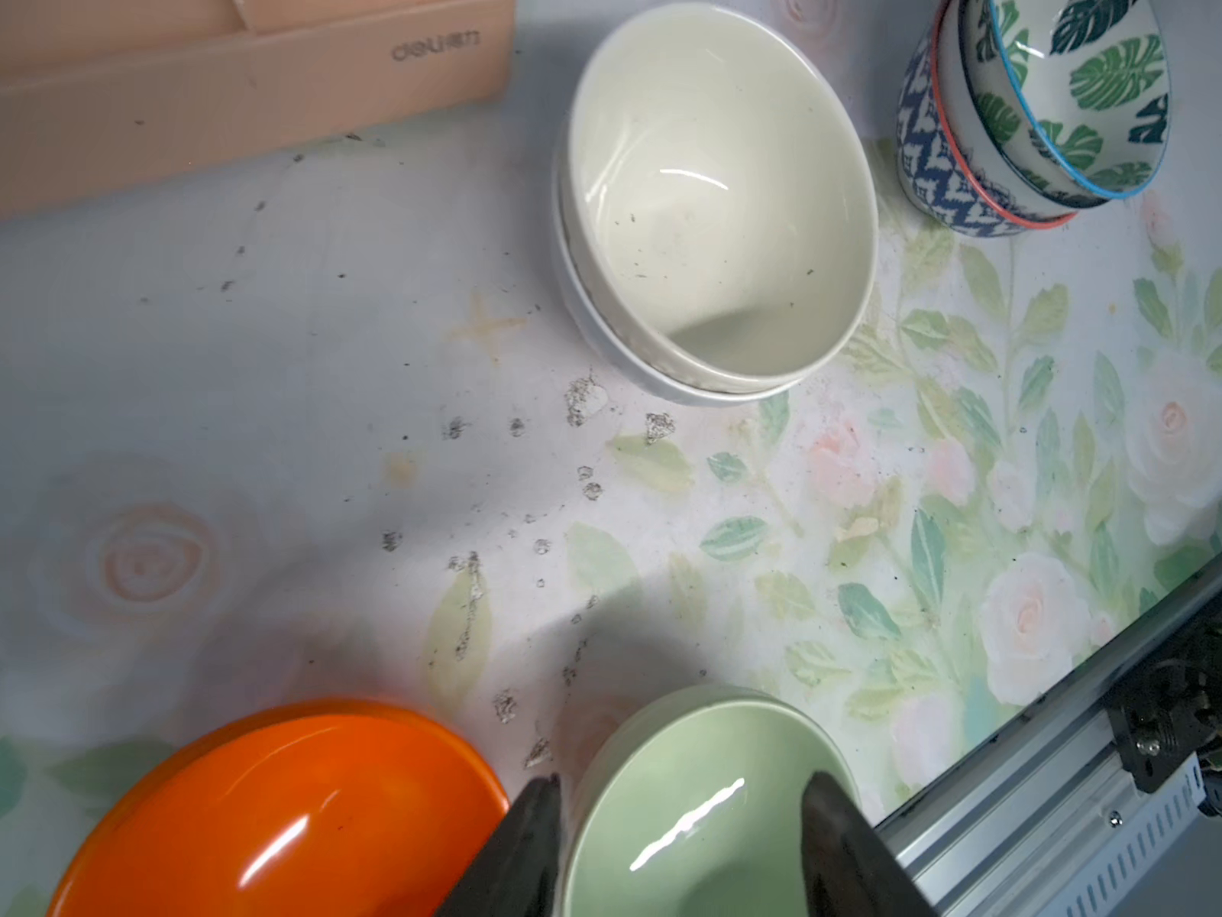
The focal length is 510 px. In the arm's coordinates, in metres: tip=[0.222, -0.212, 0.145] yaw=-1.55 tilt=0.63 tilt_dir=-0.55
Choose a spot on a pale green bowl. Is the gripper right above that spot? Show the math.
Pale green bowl: at (699, 775)
Where the gripper would land: (570, 623)
Error right in the image ≈ 0.048 m
Error up in the image ≈ -0.056 m
Image right, in the arm's axes = (cos(yaw), sin(yaw)) = (cos(-1.55), sin(-1.55)) = (0.021, -1.000)
Image up, in the arm's axes = (-sin(yaw), cos(yaw)) = (1.000, 0.021)
Move = error right · image right + error up · image up = 0.048 · (0.021, -1.000) + (-0.056) · (1.000, 0.021) = (-0.055, -0.049) m
New position = tip + move = (0.222, -0.212) + (-0.055, -0.049) = (0.167, -0.261) m
Distance to move = √((-0.055)² + (-0.049)²) = 0.074 m
Lined up (within 0.02 m)? 0.074 ≥ 0.02, so no
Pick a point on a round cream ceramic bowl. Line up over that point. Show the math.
Round cream ceramic bowl: at (719, 192)
Where the gripper would land: (570, 623)
Error right in the image ≈ 0.049 m
Error up in the image ≈ 0.164 m
Image right, in the arm's axes = (cos(yaw), sin(yaw)) = (cos(-1.55), sin(-1.55)) = (0.021, -1.000)
Image up, in the arm's axes = (-sin(yaw), cos(yaw)) = (1.000, 0.021)
Move = error right · image right + error up · image up = 0.049 · (0.021, -1.000) + 0.164 · (1.000, 0.021) = (0.165, -0.046) m
New position = tip + move = (0.222, -0.212) + (0.165, -0.046) = (0.387, -0.258) m
Distance to move = √(0.165² + (-0.046)²) = 0.171 m
Already lined up (within 0.02 m)? 0.171 ≥ 0.02, so no
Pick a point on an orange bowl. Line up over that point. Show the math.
Orange bowl: at (332, 807)
Where the gripper would land: (570, 623)
Error right in the image ≈ -0.082 m
Error up in the image ≈ -0.049 m
Image right, in the arm's axes = (cos(yaw), sin(yaw)) = (cos(-1.55), sin(-1.55)) = (0.021, -1.000)
Image up, in the arm's axes = (-sin(yaw), cos(yaw)) = (1.000, 0.021)
Move = error right · image right + error up · image up = -0.082 · (0.021, -1.000) + (-0.049) · (1.000, 0.021) = (-0.051, 0.081) m
New position = tip + move = (0.222, -0.212) + (-0.051, 0.081) = (0.171, -0.131) m
Distance to move = √((-0.051)² + 0.081²) = 0.096 m
Already lined up (within 0.02 m)? 0.096 ≥ 0.02, so no
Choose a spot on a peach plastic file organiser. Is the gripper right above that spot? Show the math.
Peach plastic file organiser: at (113, 93)
Where the gripper would land: (570, 623)
Error right in the image ≈ -0.133 m
Error up in the image ≈ 0.154 m
Image right, in the arm's axes = (cos(yaw), sin(yaw)) = (cos(-1.55), sin(-1.55)) = (0.021, -1.000)
Image up, in the arm's axes = (-sin(yaw), cos(yaw)) = (1.000, 0.021)
Move = error right · image right + error up · image up = -0.133 · (0.021, -1.000) + 0.154 · (1.000, 0.021) = (0.151, 0.136) m
New position = tip + move = (0.222, -0.212) + (0.151, 0.136) = (0.373, -0.076) m
Distance to move = √(0.151² + 0.136²) = 0.203 m
Lined up (within 0.02 m)? 0.203 ≥ 0.02, so no
